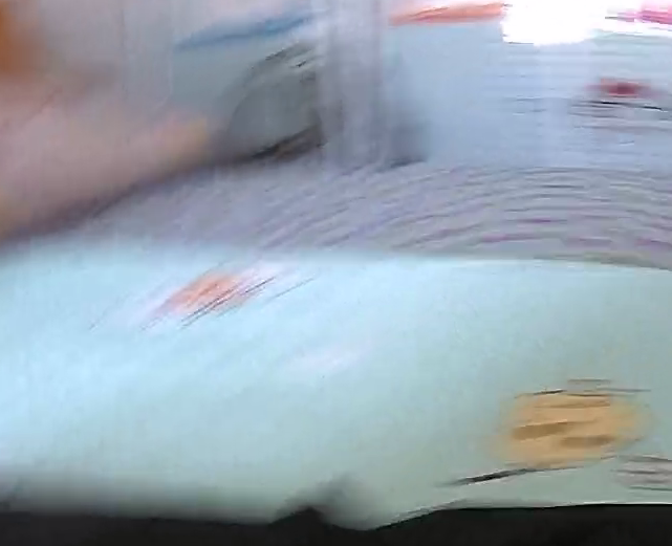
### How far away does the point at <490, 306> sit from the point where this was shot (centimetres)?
58.9 centimetres

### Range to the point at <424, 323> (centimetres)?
56.1 centimetres

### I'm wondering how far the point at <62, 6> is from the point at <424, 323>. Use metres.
2.105 metres

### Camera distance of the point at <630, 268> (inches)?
25.7 inches

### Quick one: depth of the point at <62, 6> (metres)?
2.237 metres

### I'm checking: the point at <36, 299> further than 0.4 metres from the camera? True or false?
true

